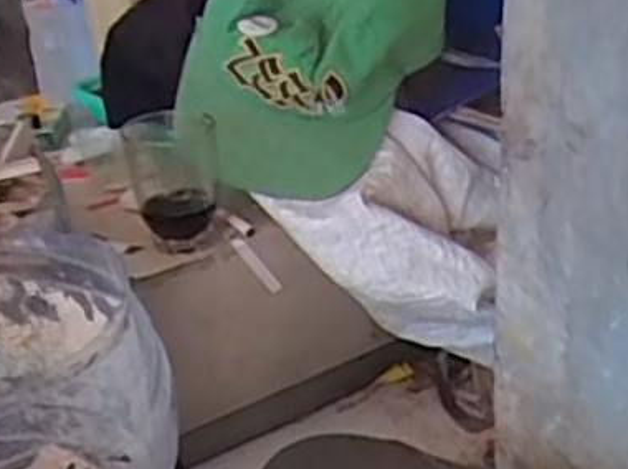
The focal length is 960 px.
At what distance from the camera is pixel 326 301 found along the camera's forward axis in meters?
0.827

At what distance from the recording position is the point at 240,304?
2.560 feet

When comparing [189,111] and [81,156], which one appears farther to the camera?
[81,156]

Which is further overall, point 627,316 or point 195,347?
point 195,347

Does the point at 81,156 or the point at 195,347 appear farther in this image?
the point at 81,156

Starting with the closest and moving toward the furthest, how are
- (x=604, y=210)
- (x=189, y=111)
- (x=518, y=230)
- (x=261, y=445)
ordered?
(x=604, y=210)
(x=518, y=230)
(x=189, y=111)
(x=261, y=445)

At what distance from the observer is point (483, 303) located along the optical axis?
2.447ft

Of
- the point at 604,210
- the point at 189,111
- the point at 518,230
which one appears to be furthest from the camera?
the point at 189,111

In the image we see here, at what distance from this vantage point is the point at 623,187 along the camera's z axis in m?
0.573

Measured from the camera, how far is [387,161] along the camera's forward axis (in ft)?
2.576

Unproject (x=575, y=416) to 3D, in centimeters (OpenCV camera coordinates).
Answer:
(18.3, 12.8, 67.6)

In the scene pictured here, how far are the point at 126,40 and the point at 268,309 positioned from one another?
300 mm

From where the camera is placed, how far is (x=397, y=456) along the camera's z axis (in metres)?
0.622

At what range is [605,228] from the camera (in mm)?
594

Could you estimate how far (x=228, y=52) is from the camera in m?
0.756

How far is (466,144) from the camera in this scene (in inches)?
33.73

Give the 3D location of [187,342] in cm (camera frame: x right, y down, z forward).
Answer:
(-9.9, 8.5, 76.7)

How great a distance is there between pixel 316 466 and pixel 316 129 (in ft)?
0.893

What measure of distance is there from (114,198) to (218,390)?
0.637 ft

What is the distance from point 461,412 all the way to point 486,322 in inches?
5.90

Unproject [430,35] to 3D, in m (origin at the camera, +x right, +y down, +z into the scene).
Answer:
(0.097, -0.165, 0.791)

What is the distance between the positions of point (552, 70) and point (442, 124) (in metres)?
0.226

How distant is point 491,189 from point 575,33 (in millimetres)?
277
